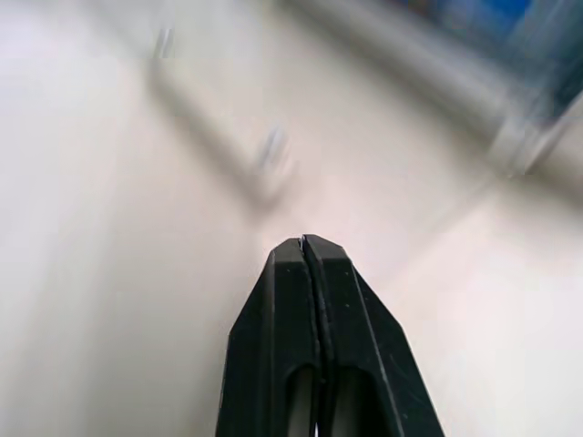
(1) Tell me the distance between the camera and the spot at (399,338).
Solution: 6.2 cm.
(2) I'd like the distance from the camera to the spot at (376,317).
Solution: 6.5 cm.
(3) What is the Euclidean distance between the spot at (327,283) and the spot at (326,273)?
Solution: 0.3 cm.
